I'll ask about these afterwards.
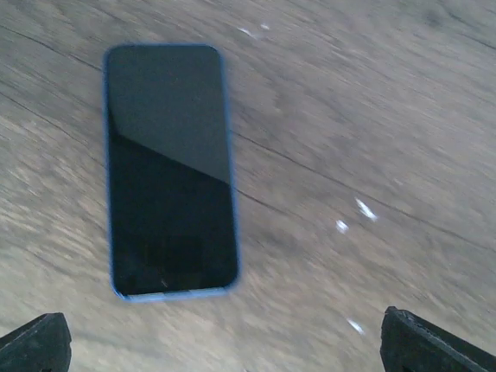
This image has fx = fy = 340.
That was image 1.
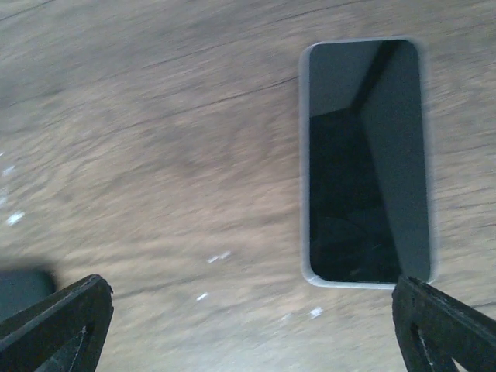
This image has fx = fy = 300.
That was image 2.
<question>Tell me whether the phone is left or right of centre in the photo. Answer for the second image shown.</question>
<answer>Right.</answer>
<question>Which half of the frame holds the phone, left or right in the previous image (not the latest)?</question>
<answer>Left.</answer>
